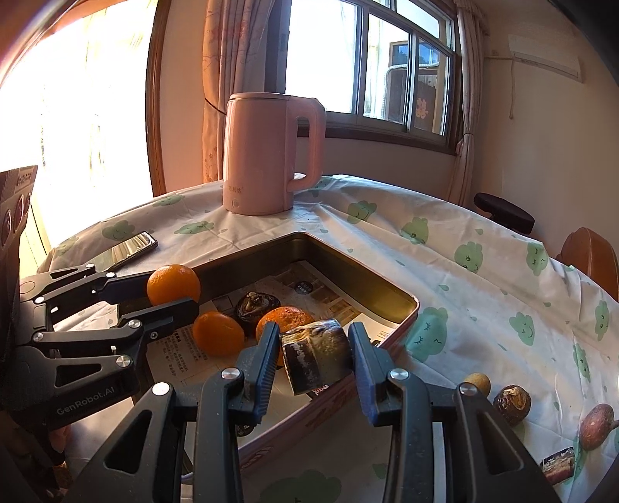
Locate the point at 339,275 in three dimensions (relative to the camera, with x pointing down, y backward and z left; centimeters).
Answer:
(0.8, -23.4, -2.7)

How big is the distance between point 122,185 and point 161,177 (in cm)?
20.5

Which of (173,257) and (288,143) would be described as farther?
(288,143)

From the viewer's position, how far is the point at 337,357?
0.100 m

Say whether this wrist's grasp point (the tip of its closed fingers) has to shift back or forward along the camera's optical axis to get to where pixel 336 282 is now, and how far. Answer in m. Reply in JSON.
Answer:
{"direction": "forward", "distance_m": 0.113}

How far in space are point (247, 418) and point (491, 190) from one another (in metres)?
2.615

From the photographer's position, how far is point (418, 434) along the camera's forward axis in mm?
47

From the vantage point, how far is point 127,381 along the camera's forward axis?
6.8 centimetres

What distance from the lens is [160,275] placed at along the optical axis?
133mm

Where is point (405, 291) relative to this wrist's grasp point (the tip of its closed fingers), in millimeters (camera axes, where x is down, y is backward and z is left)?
(-17, -46, -72)

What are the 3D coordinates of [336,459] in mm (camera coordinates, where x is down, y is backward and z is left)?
(116, -108, -14)

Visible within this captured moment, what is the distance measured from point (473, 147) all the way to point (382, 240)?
219.1cm

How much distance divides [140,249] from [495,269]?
0.507 m

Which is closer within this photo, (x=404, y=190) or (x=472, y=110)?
(x=404, y=190)

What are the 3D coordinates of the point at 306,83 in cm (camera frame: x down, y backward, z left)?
(-99.3, -100.7, 3.2)

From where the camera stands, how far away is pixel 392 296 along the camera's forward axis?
0.187 meters

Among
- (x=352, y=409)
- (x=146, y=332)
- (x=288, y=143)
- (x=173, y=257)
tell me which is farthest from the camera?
(x=288, y=143)

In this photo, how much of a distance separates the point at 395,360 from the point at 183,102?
110.2 cm

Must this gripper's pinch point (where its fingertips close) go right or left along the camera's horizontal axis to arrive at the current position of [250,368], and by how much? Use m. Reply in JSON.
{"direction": "left", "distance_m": 0.024}

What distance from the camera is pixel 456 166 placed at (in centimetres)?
177.5

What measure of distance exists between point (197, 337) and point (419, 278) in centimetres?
23.6

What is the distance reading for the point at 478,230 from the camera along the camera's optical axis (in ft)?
0.962

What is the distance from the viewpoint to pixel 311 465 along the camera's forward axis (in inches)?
4.11

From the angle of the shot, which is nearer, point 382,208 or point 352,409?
point 352,409

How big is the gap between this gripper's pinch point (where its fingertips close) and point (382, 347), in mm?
43

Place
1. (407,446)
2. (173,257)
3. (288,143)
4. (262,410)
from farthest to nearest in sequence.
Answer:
1. (288,143)
2. (173,257)
3. (262,410)
4. (407,446)

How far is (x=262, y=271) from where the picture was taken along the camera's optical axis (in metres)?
0.245
